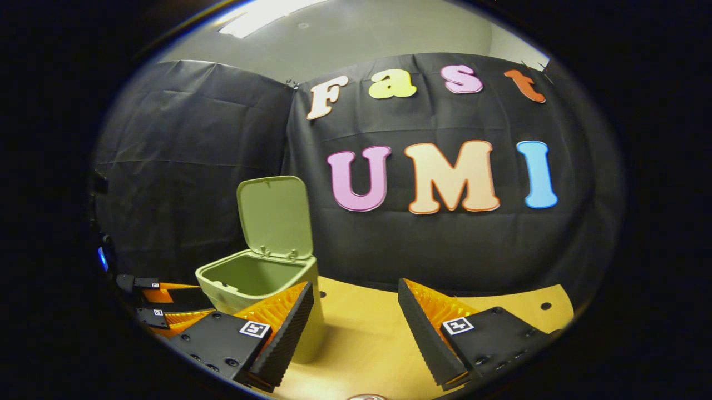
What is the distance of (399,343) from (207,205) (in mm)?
1102

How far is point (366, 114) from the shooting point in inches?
29.16

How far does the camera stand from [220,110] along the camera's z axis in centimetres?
73.9

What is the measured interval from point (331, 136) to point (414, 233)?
0.648 meters

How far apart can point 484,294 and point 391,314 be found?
0.413m

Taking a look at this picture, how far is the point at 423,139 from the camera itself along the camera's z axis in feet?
2.051

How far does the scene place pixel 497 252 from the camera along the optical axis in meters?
0.498

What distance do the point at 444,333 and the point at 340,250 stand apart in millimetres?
782

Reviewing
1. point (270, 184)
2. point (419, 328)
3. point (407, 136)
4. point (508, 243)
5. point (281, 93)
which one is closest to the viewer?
point (419, 328)

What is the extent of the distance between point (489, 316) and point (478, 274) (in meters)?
0.647

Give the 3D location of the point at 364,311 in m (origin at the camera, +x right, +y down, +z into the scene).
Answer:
(0.037, 0.322, 0.482)

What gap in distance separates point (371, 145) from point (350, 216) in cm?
36.9

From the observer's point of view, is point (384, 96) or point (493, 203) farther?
point (384, 96)

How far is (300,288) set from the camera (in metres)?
0.130

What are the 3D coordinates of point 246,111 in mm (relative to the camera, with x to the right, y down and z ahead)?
(-635, -723, 778)

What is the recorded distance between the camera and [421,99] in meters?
0.605

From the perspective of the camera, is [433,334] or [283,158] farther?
[283,158]

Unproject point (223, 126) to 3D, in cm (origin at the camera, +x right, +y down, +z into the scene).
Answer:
(-78.0, -62.9, 76.7)

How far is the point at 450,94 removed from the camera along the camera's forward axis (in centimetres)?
53.4

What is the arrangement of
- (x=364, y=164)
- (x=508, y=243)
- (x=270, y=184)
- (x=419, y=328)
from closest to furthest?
(x=419, y=328) < (x=270, y=184) < (x=508, y=243) < (x=364, y=164)

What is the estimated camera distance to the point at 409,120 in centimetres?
64.5

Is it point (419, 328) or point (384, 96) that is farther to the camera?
point (384, 96)

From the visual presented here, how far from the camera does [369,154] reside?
743mm
